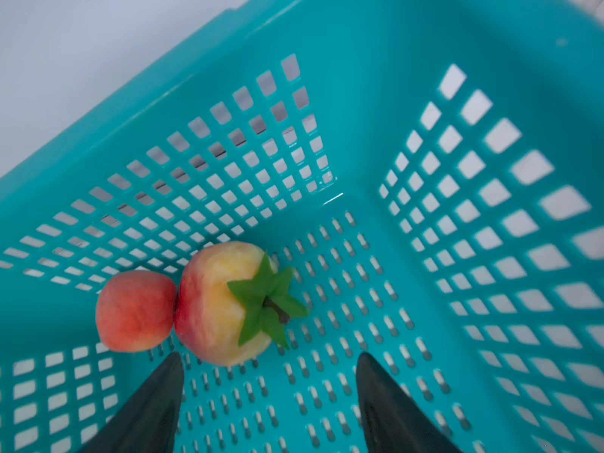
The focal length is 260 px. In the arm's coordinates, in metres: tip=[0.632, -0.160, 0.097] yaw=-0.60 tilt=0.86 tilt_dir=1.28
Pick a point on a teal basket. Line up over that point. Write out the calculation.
Teal basket: pixel (425, 118)
Going straight down, the gripper lands at: (305, 351)
Error right in the image ≈ 0.064 m
Error up in the image ≈ 0.079 m
Image right, in the arm's axes = (cos(yaw), sin(yaw)) = (cos(-0.60), sin(-0.60)) = (0.825, -0.565)
Image up, in the arm's axes = (-sin(yaw), cos(yaw)) = (0.565, 0.825)
Move = error right * image right + error up * image up = 0.064 * (0.825, -0.565) + 0.079 * (0.565, 0.825) = (0.097, 0.029) m
New position = tip + move = (0.632, -0.160) + (0.097, 0.029) = (0.729, -0.131) m
Length of the move = sqrt(0.097^2 + 0.029^2) = 0.101 m
Lined up before the move (within 0.02 m)? 0.101 >= 0.02, so no
